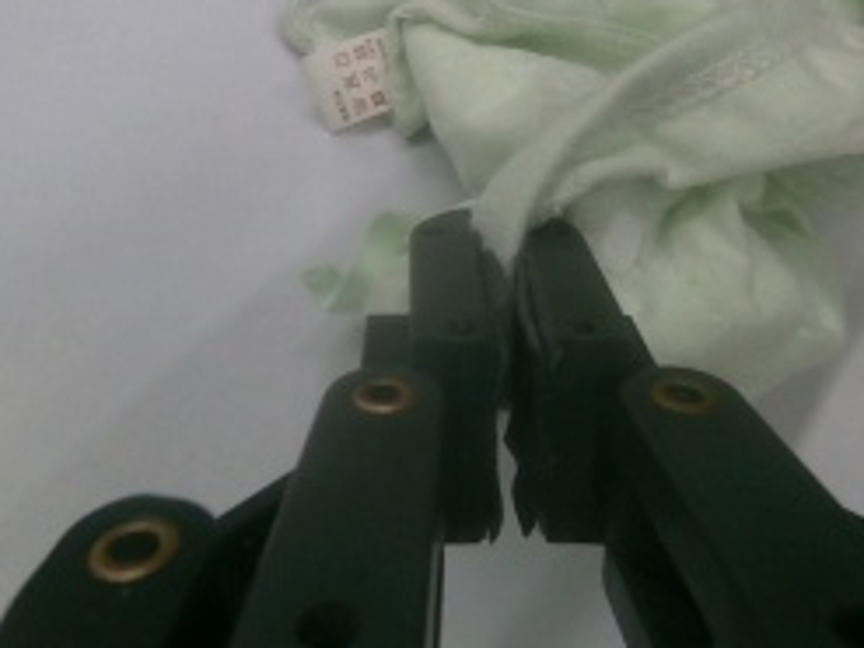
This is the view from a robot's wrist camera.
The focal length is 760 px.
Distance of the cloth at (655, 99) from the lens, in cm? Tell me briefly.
Along the camera's viewing axis, the cloth at (655, 99) is 11.4 cm out.
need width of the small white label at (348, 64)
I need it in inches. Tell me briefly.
The physical width of the small white label at (348, 64) comes out to 0.8 in.
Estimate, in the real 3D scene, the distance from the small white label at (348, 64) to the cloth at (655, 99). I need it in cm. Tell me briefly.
The distance from the small white label at (348, 64) to the cloth at (655, 99) is 10.2 cm.
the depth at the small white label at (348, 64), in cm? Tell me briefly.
The distance from the camera to the small white label at (348, 64) is 19.8 cm.
